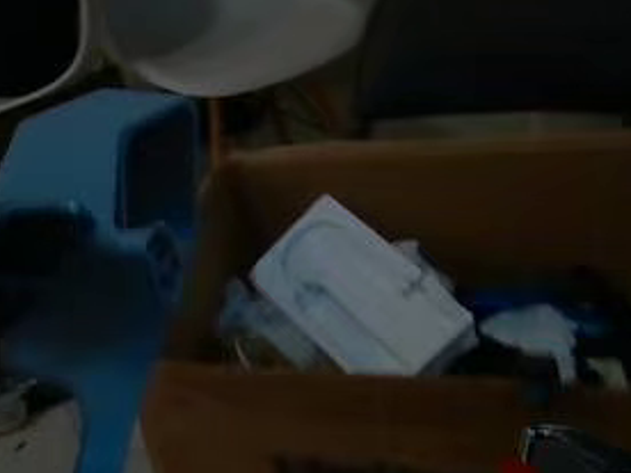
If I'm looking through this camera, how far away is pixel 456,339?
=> Approximately 70.2cm
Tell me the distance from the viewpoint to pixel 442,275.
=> Approximately 74.9cm
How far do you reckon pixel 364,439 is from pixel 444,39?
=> Approximately 41.8cm
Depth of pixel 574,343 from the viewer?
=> Approximately 66.7cm
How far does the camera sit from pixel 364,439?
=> Approximately 54.8cm
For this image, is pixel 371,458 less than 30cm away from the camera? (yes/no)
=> No
